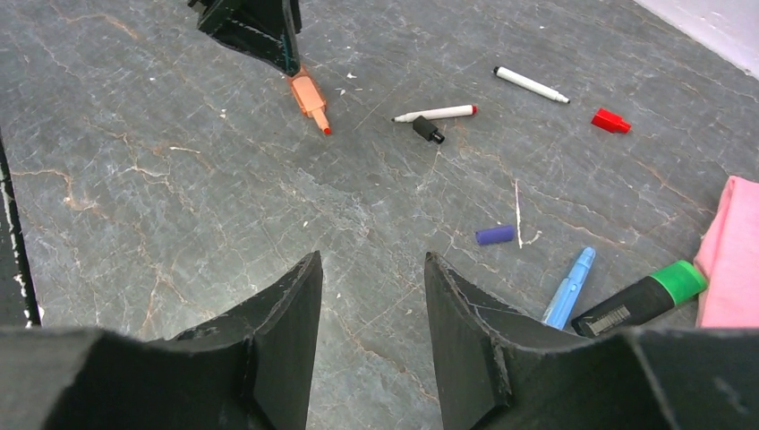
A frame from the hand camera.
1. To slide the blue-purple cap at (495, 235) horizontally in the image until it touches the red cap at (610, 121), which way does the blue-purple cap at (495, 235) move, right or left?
right
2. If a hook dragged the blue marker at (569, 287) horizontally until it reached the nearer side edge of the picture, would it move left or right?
right
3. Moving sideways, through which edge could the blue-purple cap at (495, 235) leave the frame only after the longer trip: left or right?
left
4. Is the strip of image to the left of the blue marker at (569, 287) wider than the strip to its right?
yes
